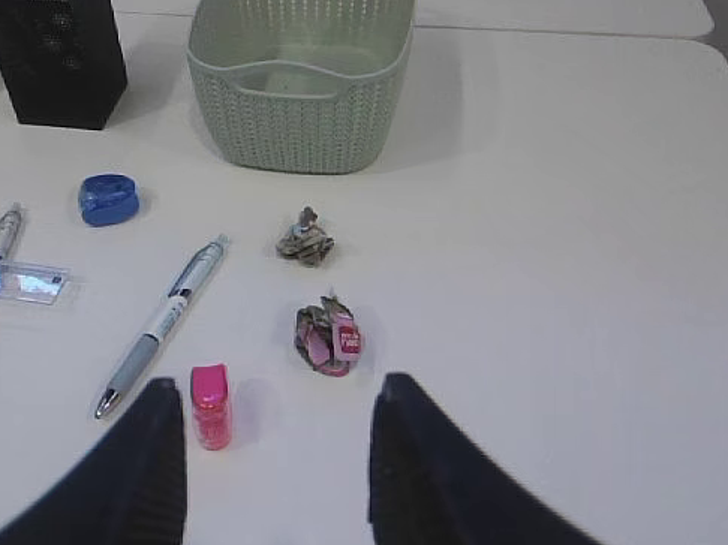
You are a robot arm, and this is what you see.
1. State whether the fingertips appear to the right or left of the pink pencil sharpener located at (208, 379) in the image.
right
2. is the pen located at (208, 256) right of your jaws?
no
